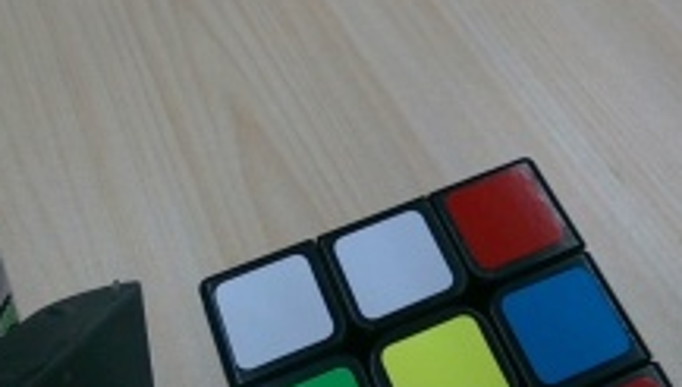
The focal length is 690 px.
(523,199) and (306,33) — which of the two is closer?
(523,199)

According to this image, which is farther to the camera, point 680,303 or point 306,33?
point 306,33

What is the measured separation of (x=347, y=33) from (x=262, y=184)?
2.17 inches

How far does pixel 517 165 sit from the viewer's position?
10.9cm

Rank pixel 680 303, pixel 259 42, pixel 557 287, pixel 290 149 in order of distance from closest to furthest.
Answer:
pixel 557 287 → pixel 680 303 → pixel 290 149 → pixel 259 42

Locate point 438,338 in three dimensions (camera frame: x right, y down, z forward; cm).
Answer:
(1.4, 2.1, 9.6)

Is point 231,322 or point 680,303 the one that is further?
point 680,303

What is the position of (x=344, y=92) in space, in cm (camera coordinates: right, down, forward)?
(0.2, -2.8, 19.4)

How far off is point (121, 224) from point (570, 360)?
0.125 m

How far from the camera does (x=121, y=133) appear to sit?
19.5 cm

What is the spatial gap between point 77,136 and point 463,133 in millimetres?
104

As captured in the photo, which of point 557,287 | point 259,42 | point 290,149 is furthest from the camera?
point 259,42

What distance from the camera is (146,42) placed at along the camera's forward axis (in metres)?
0.212

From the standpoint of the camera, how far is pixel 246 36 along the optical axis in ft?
0.686

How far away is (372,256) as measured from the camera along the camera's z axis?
0.342 feet

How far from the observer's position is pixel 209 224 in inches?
6.96

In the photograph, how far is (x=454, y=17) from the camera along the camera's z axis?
0.672ft

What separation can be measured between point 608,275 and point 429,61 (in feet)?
0.261

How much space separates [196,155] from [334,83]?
0.043 m

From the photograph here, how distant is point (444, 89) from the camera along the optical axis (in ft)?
0.626

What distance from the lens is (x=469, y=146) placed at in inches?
7.10

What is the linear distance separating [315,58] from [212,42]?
3.1cm

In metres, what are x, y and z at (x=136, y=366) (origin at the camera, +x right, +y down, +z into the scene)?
(-0.024, 0.021, 0.083)
